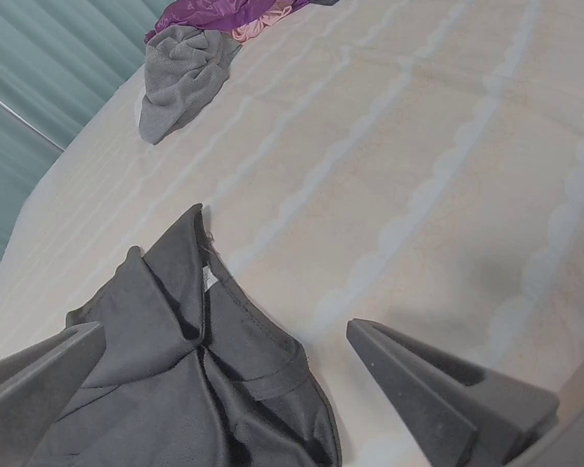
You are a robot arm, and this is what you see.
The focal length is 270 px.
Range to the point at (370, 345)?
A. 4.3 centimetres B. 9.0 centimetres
B
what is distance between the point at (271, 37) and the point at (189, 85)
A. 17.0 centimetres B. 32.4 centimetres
A
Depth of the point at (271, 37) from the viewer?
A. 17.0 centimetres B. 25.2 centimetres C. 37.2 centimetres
C
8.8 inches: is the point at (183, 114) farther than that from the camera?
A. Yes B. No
A
